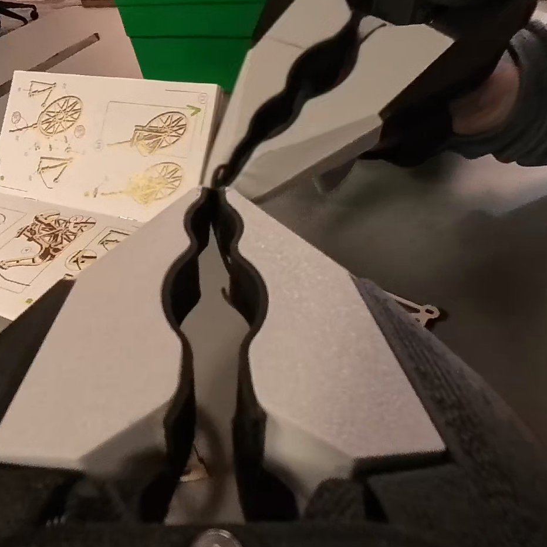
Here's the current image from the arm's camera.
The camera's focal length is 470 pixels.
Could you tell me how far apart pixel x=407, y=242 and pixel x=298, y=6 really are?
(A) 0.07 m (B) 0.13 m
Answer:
B
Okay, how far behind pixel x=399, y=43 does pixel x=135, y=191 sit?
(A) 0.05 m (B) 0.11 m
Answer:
B
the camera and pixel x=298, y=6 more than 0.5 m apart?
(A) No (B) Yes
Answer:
A
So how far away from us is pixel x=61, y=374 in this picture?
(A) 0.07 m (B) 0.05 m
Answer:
A
